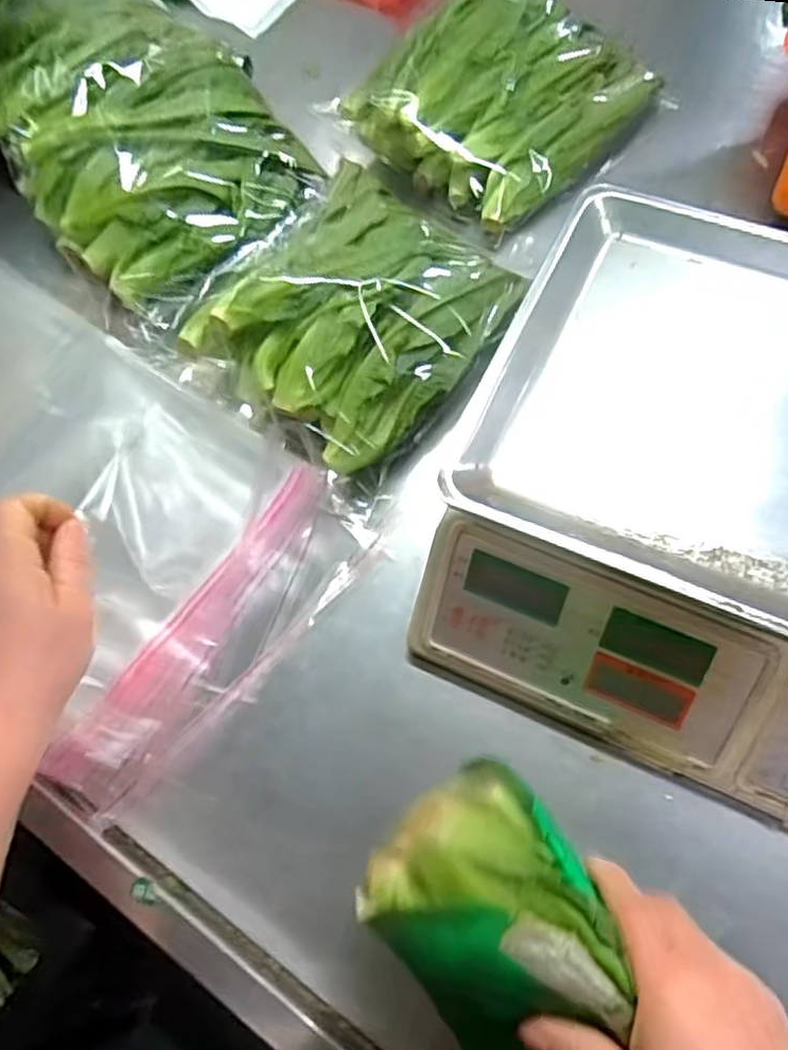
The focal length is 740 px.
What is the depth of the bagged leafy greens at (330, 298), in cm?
52.5
